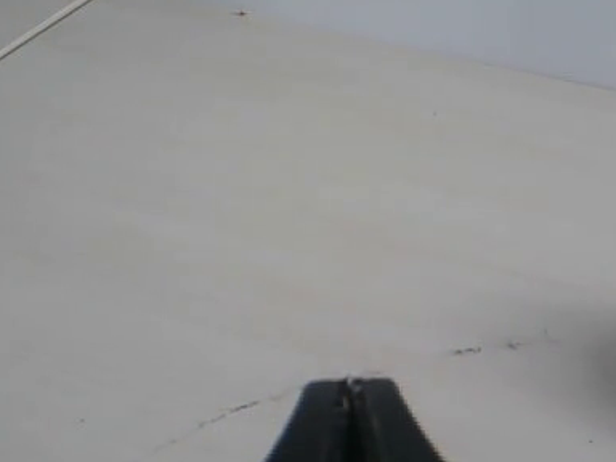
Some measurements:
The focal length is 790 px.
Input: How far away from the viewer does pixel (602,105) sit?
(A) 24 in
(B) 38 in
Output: A
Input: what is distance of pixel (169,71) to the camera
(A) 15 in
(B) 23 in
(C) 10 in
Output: B
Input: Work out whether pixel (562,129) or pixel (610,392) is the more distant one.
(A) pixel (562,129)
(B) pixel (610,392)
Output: A
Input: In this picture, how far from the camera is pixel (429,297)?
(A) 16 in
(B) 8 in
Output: A
